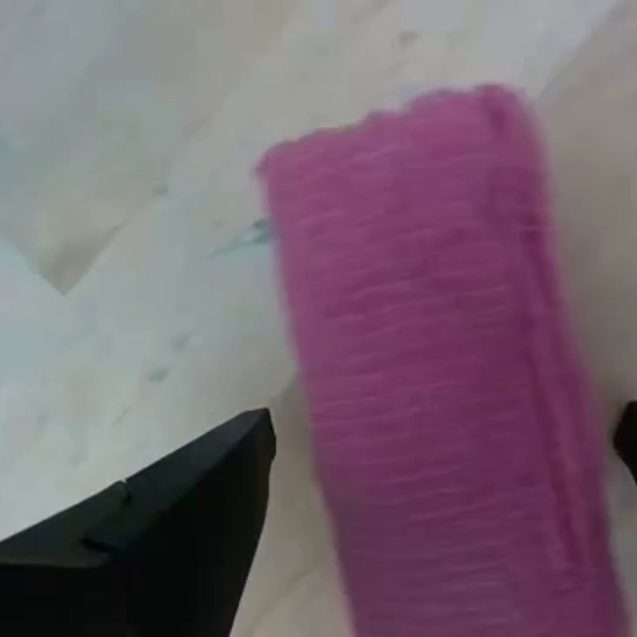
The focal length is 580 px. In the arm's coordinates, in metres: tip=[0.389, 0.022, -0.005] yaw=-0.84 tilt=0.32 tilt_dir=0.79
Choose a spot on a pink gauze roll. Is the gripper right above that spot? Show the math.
Pink gauze roll: pixel (459, 432)
Where the gripper would land: (452, 425)
Error right in the picture: about 0.000 m
Error up in the picture: about 0.003 m
Picture right, in the arm's axes = (cos(yaw), sin(yaw)) = (cos(-0.84), sin(-0.84)) = (0.667, -0.745)
Picture up, in the arm's axes = (-sin(yaw), cos(yaw)) = (0.745, 0.667)
Move = error right * picture right + error up * picture up = 0.000 * (0.667, -0.745) + 0.003 * (0.745, 0.667) = (0.002, 0.002) m
Goal = tip + move = (0.389, 0.022) + (0.002, 0.002) = (0.391, 0.024) m
Length of the move = sqrt(0.002^2 + 0.002^2) = 0.003 m
Lined up (within 0.02 m)? 0.003 < 0.02, so yes
